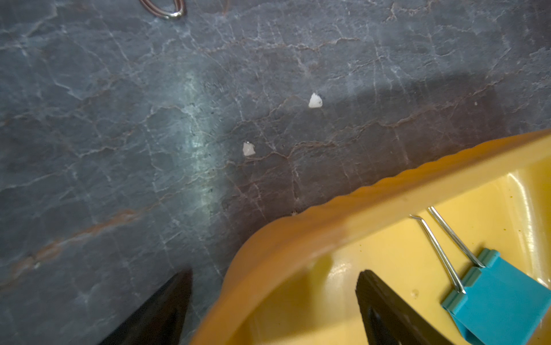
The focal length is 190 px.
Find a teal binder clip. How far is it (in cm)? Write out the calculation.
Position in the image: (496, 304)
Opposite edges: (446, 309), (490, 249)
Apparent size = √((490 − 446)² + (309 − 249)²) = 74 px
True size ≈ 4.9 cm
Depth = focal length × true size / apparent size = 190 × 4.9 / 74 = 12.6 cm
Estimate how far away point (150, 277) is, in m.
0.096
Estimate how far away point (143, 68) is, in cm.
9.7
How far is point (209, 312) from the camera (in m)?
0.100
